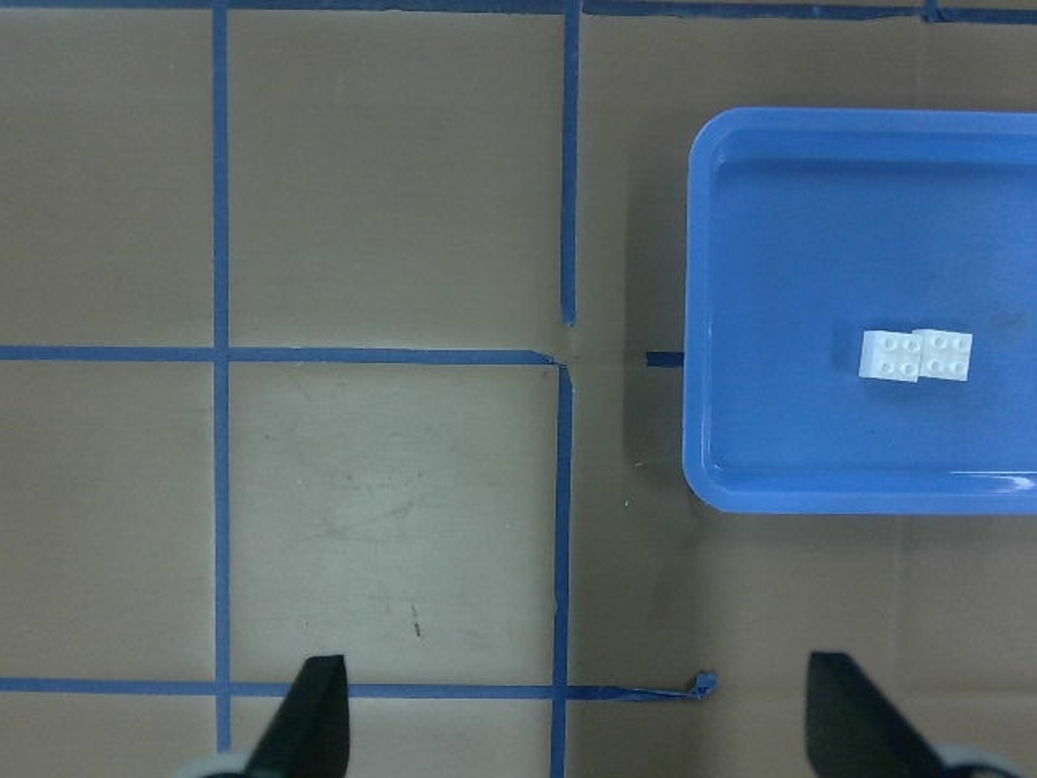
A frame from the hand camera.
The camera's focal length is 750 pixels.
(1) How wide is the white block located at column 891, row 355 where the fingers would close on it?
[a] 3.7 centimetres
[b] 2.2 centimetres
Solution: a
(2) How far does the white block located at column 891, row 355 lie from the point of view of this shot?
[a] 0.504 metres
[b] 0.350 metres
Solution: a
